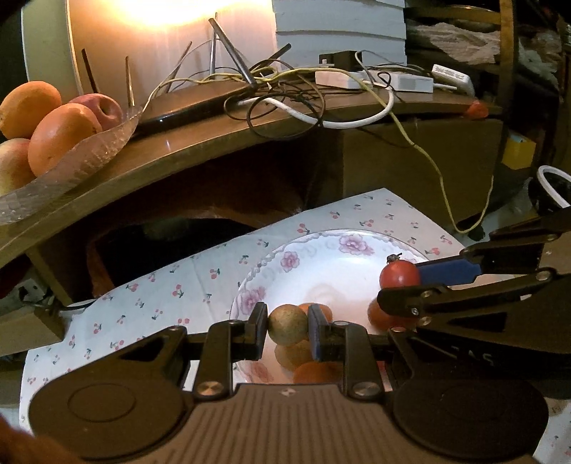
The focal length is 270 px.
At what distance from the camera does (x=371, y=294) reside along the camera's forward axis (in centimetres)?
22.6

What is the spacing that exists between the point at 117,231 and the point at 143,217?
0.178ft

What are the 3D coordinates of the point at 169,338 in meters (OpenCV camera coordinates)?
(-0.044, 0.034, 0.087)

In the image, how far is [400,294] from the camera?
140 millimetres

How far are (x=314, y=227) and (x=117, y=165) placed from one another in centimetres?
22.9

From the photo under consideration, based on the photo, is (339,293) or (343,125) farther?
(343,125)

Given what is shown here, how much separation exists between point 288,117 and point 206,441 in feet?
0.892

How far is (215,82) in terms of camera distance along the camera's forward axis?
37.4 centimetres

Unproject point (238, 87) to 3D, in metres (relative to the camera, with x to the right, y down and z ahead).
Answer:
(-0.071, -0.232, 0.331)

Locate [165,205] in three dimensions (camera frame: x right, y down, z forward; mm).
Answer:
(-155, -53, 310)

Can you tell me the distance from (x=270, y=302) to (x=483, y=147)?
0.502 m

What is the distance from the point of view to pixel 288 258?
0.246 metres

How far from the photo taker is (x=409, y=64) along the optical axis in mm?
584

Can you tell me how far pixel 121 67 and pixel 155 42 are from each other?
92 millimetres

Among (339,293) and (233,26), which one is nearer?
(339,293)

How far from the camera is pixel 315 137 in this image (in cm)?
34.5

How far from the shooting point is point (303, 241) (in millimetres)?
251

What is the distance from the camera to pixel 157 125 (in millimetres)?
288

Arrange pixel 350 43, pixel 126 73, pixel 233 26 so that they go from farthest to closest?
pixel 350 43
pixel 233 26
pixel 126 73

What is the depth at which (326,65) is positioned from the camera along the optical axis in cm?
45.1

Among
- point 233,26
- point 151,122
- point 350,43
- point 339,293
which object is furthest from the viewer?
point 350,43

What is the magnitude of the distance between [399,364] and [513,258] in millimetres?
96

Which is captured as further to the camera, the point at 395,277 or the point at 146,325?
the point at 146,325
